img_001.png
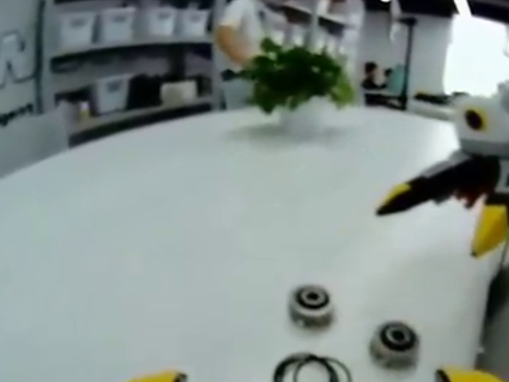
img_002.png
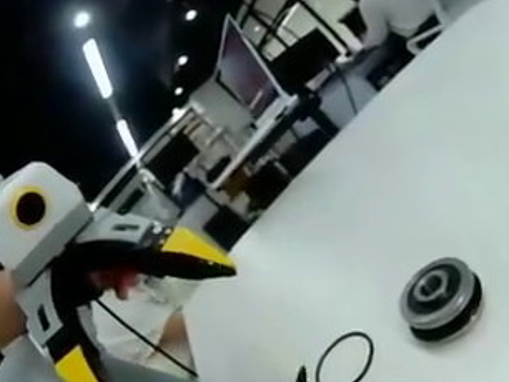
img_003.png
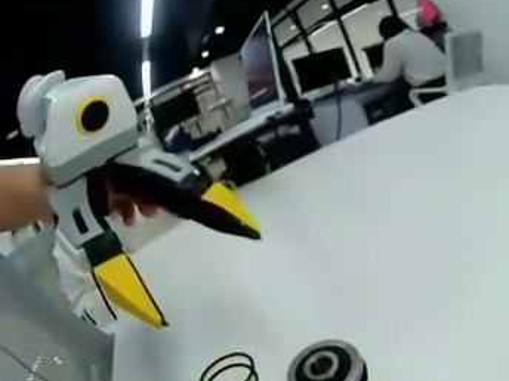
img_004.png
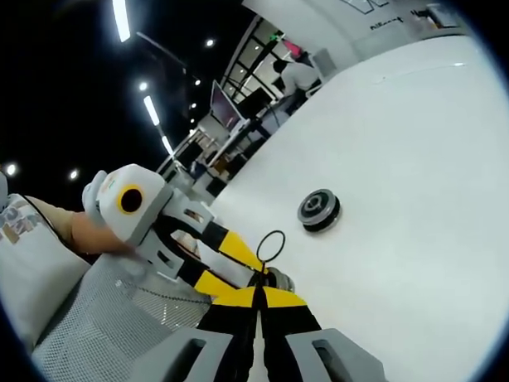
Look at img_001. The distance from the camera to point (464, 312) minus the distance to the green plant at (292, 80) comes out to -602 millimetres.
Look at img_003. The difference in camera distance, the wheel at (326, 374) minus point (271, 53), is -532 millimetres.
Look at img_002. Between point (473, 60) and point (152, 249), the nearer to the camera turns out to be point (152, 249).
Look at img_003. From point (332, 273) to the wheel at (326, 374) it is 120 millimetres.
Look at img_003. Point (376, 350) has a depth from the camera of 153 millimetres.
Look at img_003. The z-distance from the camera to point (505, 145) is 333 millimetres.
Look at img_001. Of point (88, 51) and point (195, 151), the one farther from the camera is point (88, 51).
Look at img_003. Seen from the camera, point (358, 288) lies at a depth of 213 millimetres.
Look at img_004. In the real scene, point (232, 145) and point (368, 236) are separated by 698 millimetres, point to point.
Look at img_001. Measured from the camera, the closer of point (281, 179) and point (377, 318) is point (377, 318).
